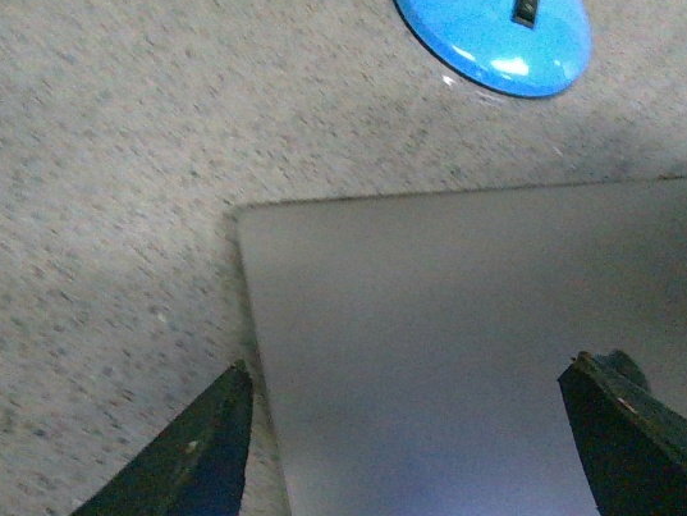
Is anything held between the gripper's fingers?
No, nothing is held
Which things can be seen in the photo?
A flat grey panel with a rounded corner, part of a shiny blue rounded object, and two dark gripper fingers are in view.
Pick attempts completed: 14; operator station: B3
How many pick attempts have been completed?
14 pick attempts
Work out how far pixel (x=291, y=80) is from the spot near (x=480, y=17). I need it in millimeters.
Around 117 millimeters, point to point.
Depth estimate for the spot near (x=480, y=17), please. I need it in millimeters.
281 millimeters from the camera.
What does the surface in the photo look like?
It is a grey-beige, speckled surface that looks like stone.
